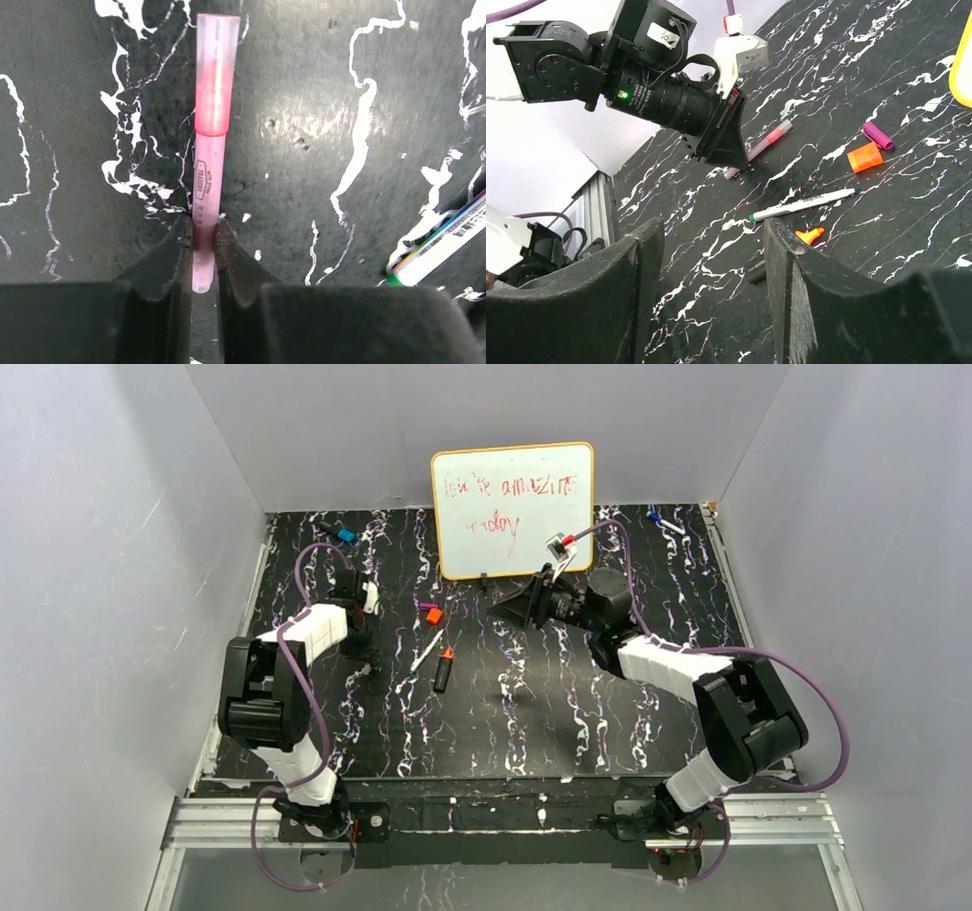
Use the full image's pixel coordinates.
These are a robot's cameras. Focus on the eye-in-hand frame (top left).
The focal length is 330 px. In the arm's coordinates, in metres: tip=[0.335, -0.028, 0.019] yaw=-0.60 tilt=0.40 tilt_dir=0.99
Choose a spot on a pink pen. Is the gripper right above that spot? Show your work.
Pink pen: pixel (211, 152)
Where the gripper would land: (203, 223)
Offset right in the image ~ 0.003 m
Offset up in the image ~ 0.042 m
Image right, in the arm's axes = (cos(yaw), sin(yaw)) = (cos(-0.60), sin(-0.60)) = (0.825, -0.565)
Image up, in the arm's axes = (-sin(yaw), cos(yaw)) = (0.565, 0.825)
Move = offset right * image right + offset up * image up = 0.003 * (0.825, -0.565) + 0.042 * (0.565, 0.825) = (0.026, 0.033) m
Target = tip + move = (0.335, -0.028) + (0.026, 0.033) = (0.361, 0.005) m
Distance to move = sqrt(0.026**2 + 0.033**2) = 0.042 m
Lined up (within 0.02 m)? 0.042 >= 0.02, so no
